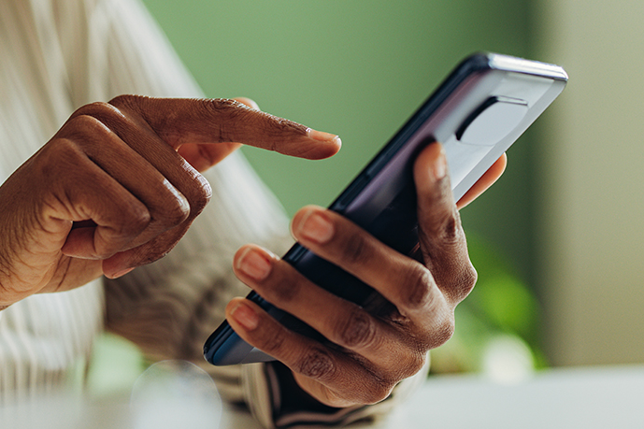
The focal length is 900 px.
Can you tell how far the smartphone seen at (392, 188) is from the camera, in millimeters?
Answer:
312 mm.
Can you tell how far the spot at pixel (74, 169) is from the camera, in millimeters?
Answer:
320 mm.
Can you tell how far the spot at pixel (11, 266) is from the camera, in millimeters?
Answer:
342 mm.
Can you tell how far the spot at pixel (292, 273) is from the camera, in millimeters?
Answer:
328 mm.
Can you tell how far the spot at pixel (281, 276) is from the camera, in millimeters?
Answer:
327 mm.
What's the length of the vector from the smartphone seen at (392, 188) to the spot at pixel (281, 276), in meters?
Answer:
0.051 m.
